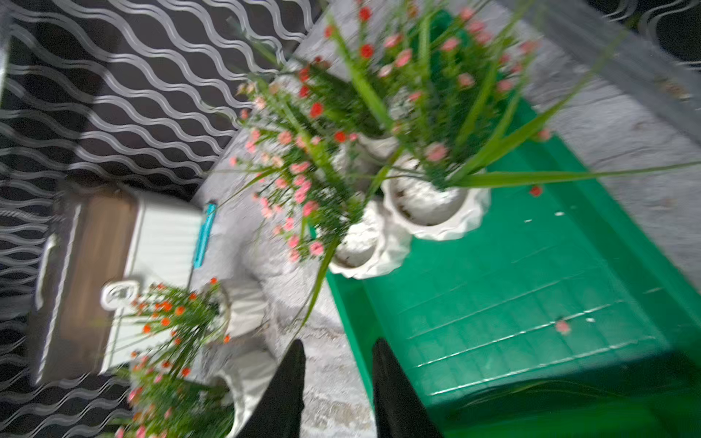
[request] To get the pink blossom at (436, 152) to the bright-green plastic tray at (558, 257), which way does it have to go in the frame: down or up?
[reply] down
[request] Which way — right or left — should the gripper move to line up with the pink blossom at (436, 152)?
[reply] right
[request] which direction does the pink blossom at (436, 152) need to be dragged to reach the bright-green plastic tray at (558, 257), right or left?
[reply] right
